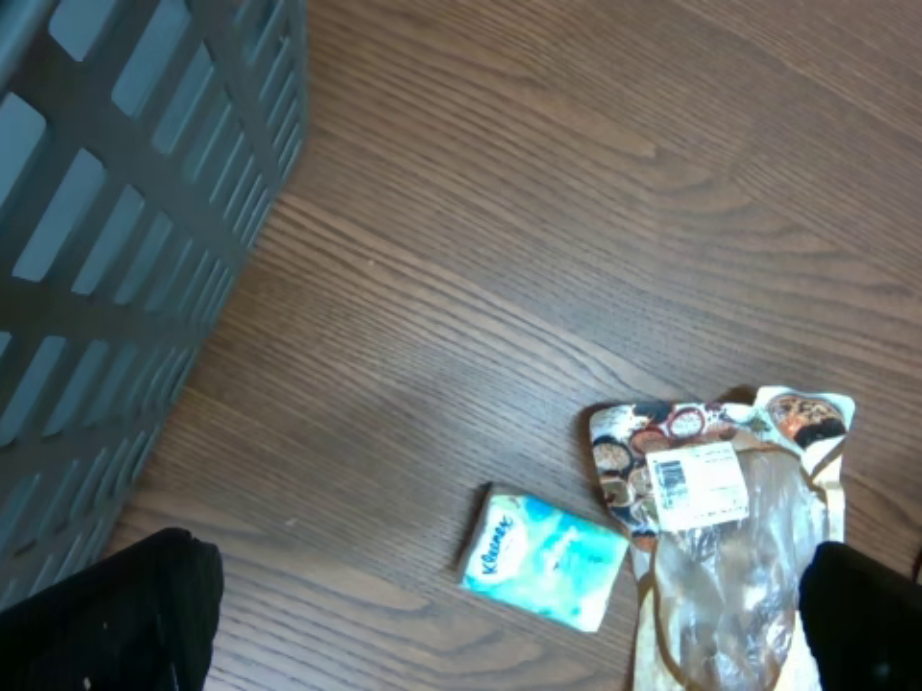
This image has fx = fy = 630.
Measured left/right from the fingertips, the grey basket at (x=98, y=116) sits 8.1 cm to the left.
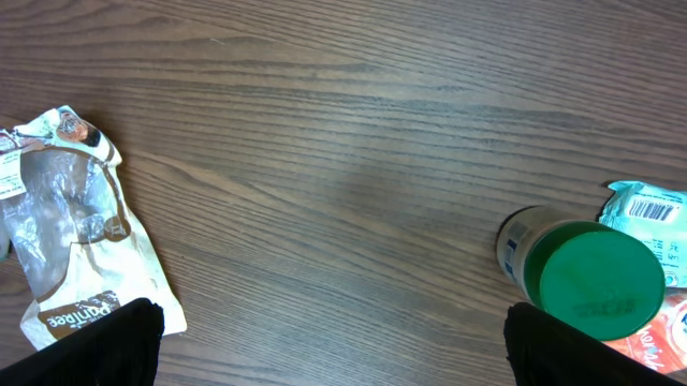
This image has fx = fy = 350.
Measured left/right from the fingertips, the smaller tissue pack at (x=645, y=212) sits 21.6 cm to the right.
